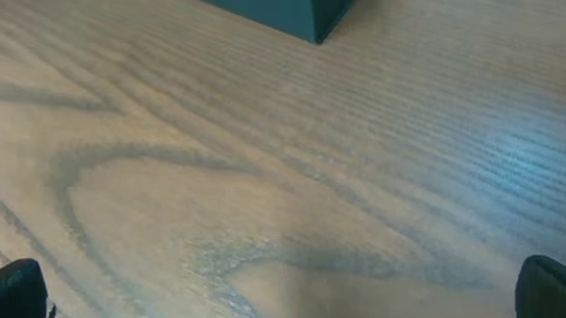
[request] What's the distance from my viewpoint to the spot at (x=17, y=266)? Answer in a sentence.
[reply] The range from the camera to the spot at (x=17, y=266) is 9.1cm.
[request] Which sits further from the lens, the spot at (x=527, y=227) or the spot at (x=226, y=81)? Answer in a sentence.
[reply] Of the pair the spot at (x=226, y=81) and the spot at (x=527, y=227), the one farther out is the spot at (x=226, y=81).
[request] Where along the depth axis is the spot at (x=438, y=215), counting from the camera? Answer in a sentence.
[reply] The spot at (x=438, y=215) lies at roughly 21.0cm from the camera.
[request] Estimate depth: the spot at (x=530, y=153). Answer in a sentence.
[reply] The camera sees the spot at (x=530, y=153) at a depth of 21.9cm.
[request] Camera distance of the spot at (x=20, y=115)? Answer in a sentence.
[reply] In this image, the depth of the spot at (x=20, y=115) is roughly 26.7cm.
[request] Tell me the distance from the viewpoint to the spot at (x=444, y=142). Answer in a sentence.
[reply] The camera sees the spot at (x=444, y=142) at a depth of 22.7cm.
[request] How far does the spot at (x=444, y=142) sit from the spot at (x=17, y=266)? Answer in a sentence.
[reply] The distance of the spot at (x=17, y=266) from the spot at (x=444, y=142) is about 18.6cm.
